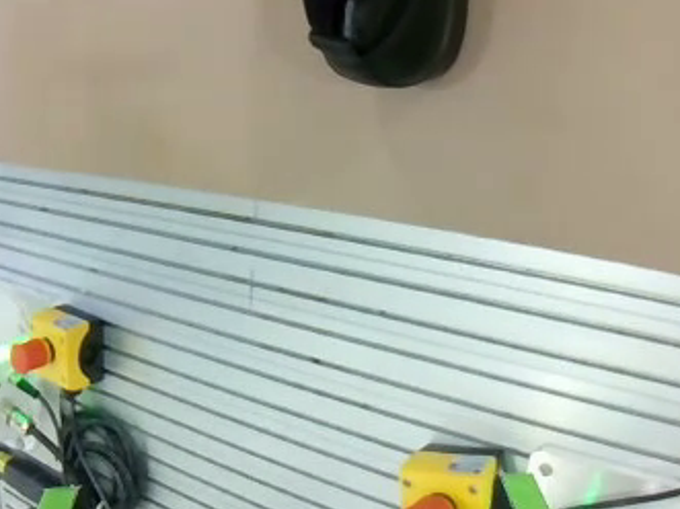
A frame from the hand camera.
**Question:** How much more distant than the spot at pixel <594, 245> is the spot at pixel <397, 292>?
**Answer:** Something like 0.23 m.

